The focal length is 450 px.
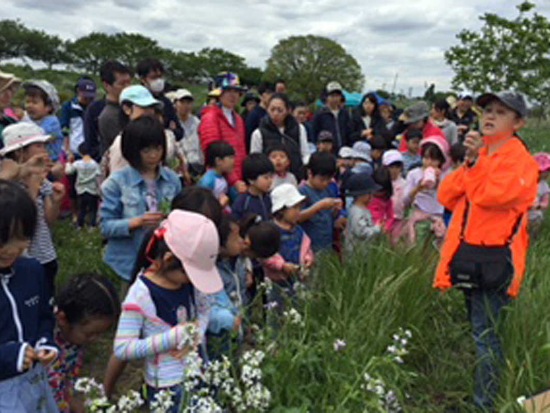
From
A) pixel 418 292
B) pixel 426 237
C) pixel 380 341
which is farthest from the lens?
pixel 426 237

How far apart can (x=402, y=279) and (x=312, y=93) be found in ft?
115

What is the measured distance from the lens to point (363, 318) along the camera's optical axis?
2652mm

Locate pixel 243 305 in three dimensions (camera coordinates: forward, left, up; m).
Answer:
(2.79, 0.19, -0.61)

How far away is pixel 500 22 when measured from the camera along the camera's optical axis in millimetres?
15111

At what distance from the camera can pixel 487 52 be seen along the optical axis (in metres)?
15.4

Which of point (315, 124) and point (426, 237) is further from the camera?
point (315, 124)

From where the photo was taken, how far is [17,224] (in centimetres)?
162

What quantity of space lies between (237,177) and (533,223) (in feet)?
11.3

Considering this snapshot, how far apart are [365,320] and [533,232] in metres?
3.56

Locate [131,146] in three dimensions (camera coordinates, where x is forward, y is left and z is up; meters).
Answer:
(2.69, 0.85, 0.35)

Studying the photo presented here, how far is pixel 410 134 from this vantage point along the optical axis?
548cm

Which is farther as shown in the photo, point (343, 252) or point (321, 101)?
point (321, 101)

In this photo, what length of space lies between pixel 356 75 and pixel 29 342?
42282 millimetres

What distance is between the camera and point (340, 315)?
8.95ft

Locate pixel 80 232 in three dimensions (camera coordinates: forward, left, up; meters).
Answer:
(5.10, 2.19, -0.29)

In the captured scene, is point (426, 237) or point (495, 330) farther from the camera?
point (426, 237)

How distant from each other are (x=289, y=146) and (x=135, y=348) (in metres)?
3.26

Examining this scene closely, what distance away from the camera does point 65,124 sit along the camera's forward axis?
620 centimetres

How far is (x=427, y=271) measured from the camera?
3.28 meters

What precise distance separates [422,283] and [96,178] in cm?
417

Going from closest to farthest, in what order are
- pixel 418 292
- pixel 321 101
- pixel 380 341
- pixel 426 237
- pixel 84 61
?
pixel 380 341
pixel 418 292
pixel 426 237
pixel 321 101
pixel 84 61

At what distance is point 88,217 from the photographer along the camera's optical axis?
5.91 meters
